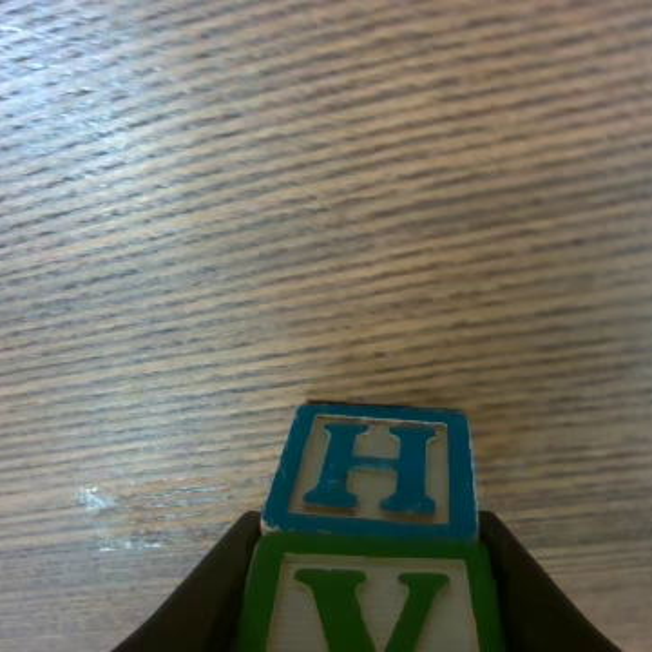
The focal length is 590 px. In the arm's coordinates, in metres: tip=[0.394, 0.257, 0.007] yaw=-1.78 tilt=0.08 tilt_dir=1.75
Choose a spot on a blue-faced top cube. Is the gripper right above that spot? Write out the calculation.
Blue-faced top cube: pixel (377, 473)
Going straight down, the gripper lands at: (376, 464)
Offset right in the picture ≈ 0.001 m
Offset up in the picture ≈ 0.016 m
Picture right, in the arm's axes = (cos(yaw), sin(yaw)) = (cos(-1.78), sin(-1.78)) = (-0.208, -0.978)
Picture up, in the arm's axes = (-sin(yaw), cos(yaw)) = (0.978, -0.208)
Move = offset right · picture right + offset up · picture up = 0.001 · (-0.208, -0.978) + 0.016 · (0.978, -0.208) = (0.015, -0.004) m
Target = tip + move = (0.394, 0.257) + (0.015, -0.004) = (0.409, 0.253) m
Distance to move = √(0.015² + (-0.004)²) = 0.016 m
Lined up (within 0.02 m)? 0.016 < 0.02, so yes
